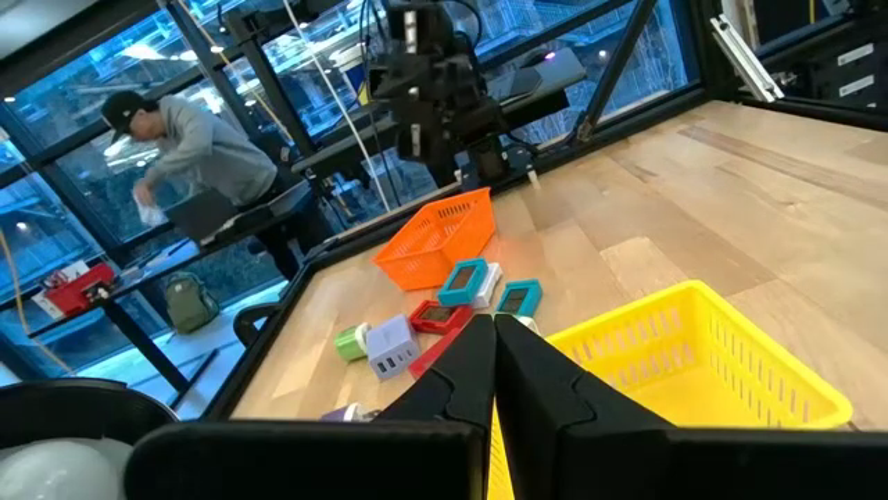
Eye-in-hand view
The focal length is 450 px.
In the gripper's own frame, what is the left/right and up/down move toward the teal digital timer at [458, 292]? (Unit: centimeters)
0.1 to the left, then 12.9 down
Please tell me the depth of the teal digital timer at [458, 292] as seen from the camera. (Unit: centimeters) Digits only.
44.0
